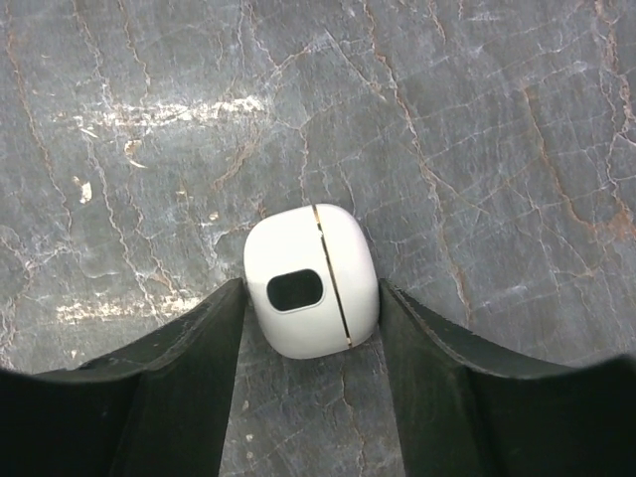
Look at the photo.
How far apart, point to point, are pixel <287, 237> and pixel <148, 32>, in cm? Approx. 9.9 cm
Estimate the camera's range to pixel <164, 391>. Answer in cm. Approx. 7.2 cm
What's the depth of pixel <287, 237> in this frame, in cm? Approx. 13.4 cm
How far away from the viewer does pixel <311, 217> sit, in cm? Approx. 13.6 cm
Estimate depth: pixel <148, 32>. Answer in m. Approx. 0.151 m
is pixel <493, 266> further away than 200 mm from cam No
